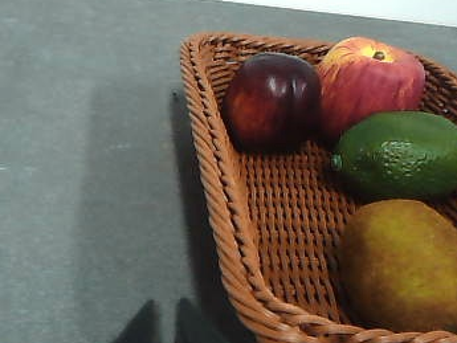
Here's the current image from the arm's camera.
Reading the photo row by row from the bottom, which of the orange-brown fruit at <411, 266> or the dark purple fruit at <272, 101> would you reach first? the orange-brown fruit
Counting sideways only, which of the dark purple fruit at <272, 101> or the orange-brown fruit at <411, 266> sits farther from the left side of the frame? the orange-brown fruit
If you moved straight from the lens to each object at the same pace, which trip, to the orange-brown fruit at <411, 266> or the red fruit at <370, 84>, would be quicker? the orange-brown fruit
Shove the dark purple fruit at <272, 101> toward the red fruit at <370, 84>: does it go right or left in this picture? right
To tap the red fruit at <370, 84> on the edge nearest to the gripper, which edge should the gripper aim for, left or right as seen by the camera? left
